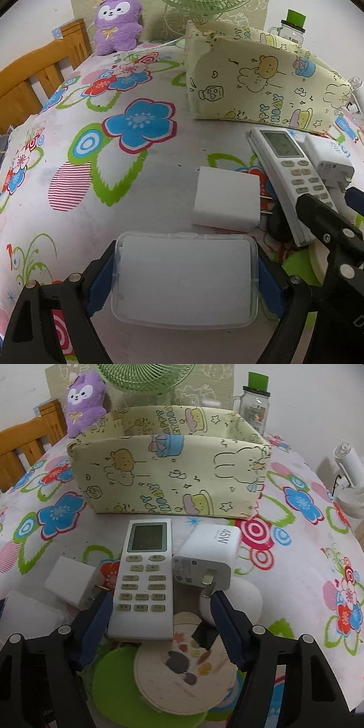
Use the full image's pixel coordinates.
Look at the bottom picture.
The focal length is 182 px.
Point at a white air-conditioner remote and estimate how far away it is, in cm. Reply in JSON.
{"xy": [145, 578], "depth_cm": 13.5}
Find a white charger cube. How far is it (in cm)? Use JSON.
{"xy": [73, 581], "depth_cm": 14.1}
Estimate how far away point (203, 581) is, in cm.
12.9
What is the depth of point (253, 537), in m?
0.185
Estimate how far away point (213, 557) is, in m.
0.122
